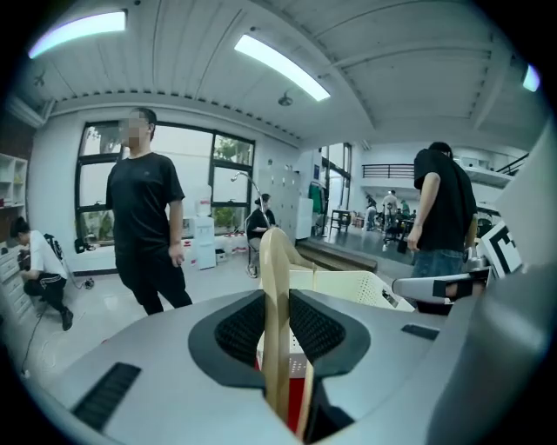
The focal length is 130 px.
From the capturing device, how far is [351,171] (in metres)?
5.760

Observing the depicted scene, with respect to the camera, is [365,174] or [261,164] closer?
[261,164]

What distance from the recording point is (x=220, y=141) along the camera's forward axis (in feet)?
7.757

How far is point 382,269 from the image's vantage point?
2212 mm

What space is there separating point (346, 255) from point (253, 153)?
310.5 centimetres

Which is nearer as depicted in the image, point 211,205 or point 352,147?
point 211,205

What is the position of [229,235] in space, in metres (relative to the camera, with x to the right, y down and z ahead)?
(-0.921, 0.206, 2.424)

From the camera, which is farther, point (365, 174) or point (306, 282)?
point (365, 174)

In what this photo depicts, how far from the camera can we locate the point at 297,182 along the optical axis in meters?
2.938

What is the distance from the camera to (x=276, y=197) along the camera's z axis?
2613 millimetres

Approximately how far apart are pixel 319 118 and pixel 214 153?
2.252 meters

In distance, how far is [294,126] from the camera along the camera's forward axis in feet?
8.520

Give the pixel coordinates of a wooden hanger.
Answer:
[274,261]

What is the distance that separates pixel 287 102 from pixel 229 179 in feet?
6.083

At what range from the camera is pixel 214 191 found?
2.496 meters

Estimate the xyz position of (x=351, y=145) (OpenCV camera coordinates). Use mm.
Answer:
(3737, -4020, 5591)

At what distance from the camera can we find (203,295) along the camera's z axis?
1.414 meters

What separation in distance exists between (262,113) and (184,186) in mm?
2086
